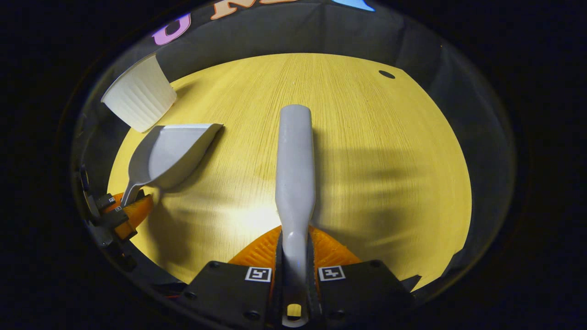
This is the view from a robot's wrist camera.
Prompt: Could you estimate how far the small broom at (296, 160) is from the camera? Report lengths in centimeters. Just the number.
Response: 11.1

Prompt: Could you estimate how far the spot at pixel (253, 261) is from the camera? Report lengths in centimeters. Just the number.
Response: 8.5

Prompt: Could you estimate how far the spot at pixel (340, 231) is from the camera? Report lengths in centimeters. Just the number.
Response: 15.1

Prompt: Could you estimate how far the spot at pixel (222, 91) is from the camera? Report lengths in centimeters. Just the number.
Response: 24.5

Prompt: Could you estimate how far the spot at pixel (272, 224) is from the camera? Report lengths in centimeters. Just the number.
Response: 15.9

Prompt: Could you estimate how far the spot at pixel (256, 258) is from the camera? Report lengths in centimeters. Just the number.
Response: 8.8

